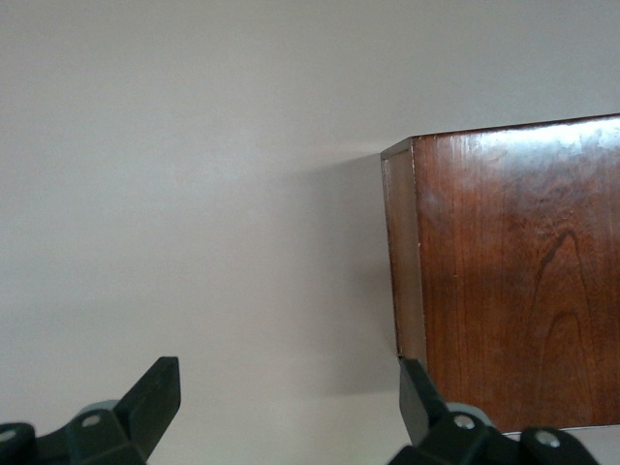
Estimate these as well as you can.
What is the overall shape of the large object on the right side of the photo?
Boxy, with straight edges
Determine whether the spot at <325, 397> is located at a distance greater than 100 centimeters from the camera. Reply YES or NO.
NO
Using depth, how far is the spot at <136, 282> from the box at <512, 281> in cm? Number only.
56.4
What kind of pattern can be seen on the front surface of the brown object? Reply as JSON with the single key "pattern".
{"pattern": "wood grain"}
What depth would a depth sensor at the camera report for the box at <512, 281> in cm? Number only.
39.9
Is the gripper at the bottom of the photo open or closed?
Open
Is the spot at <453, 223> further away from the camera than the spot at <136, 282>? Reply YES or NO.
NO
